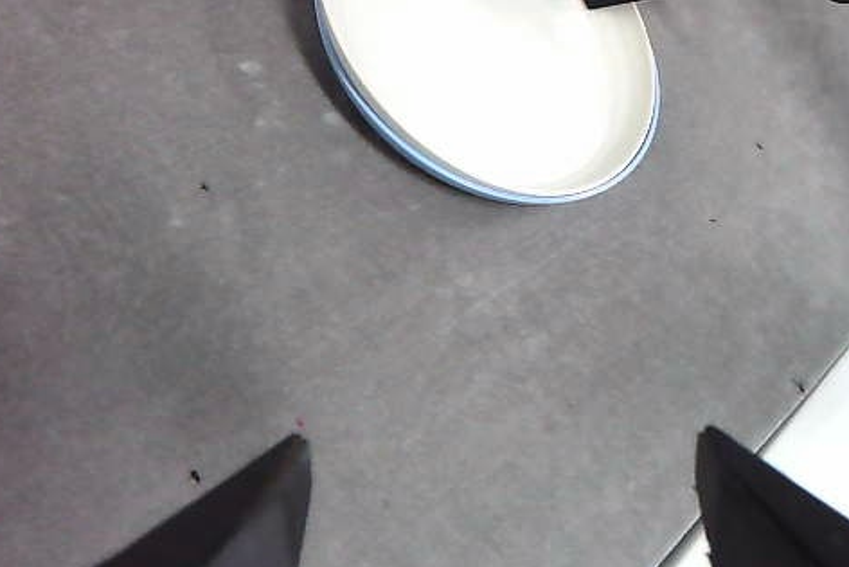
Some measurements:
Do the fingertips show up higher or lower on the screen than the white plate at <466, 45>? The fingertips are lower in the frame.
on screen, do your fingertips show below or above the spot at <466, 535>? The fingertips appear above the spot at <466, 535> in the photo.
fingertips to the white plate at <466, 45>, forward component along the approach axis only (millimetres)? It's 357 mm.
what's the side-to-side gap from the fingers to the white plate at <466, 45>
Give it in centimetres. About 2.3 cm to the left, I think.
